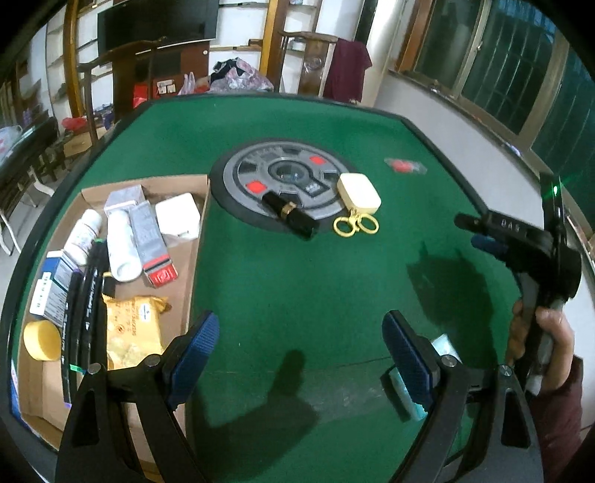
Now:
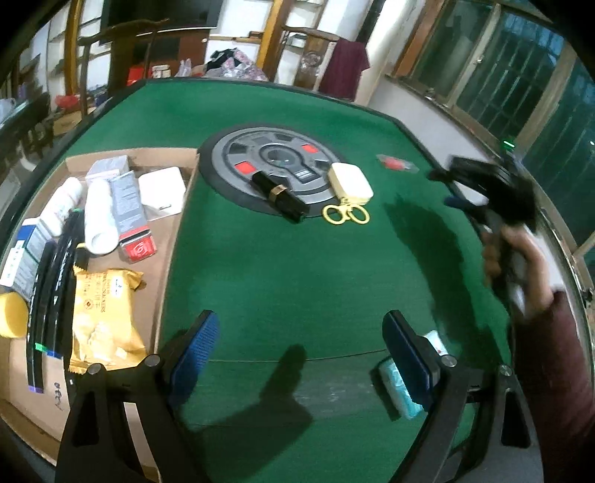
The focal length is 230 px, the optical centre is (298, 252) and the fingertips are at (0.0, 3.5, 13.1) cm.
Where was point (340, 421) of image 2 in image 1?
[349, 423]
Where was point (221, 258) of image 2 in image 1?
[237, 278]
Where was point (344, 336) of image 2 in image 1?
[354, 343]
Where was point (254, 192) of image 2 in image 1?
[266, 212]
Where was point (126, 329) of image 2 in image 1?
[157, 349]
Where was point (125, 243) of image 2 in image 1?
[149, 271]
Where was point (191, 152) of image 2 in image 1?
[202, 179]
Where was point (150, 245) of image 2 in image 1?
[172, 271]
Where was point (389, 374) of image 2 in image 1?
[398, 378]
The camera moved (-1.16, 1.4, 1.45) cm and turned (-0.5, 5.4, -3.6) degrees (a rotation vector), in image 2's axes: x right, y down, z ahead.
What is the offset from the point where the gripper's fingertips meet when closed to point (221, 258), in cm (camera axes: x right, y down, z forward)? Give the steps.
In image 1: (237, 278)
Lens distortion: too large to triangulate
Depth: about 19.2 cm
Right of the camera: about -6.8 cm
Down from the camera: about 0.5 cm
Offset = (right, down, depth) - fingertips = (-6.8, 0.5, 19.2) - (0.0, 3.5, 13.1) = (-6.8, -3.0, 6.1) cm
Between the fingers? no
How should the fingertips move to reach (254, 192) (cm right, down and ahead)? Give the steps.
In image 1: (266, 212)
Lens distortion: too large to triangulate
Depth: about 24.9 cm
Right of the camera: about -5.0 cm
Down from the camera: about -6.7 cm
Offset = (right, down, depth) - fingertips = (-5.0, -6.7, 24.9) - (0.0, 3.5, 13.1) = (-5.0, -10.2, 11.8) cm
Between the fingers? no
